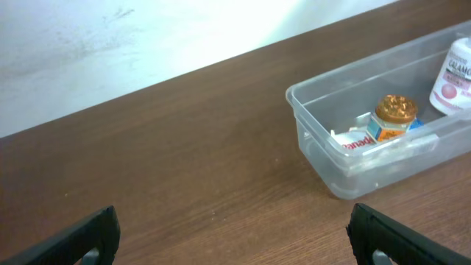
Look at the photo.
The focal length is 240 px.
(1) Give the horizontal offset in the image from the fingertips to the container near [398, 72]. Measure in centimeters. Roughly is fine. Say it as you would aloud.
Solution: right by twenty-four centimetres
(2) Depth reading at the container near [398, 72]? Measure in centimeters. Roughly is fine. Say it as you would aloud.
Solution: thirty-four centimetres
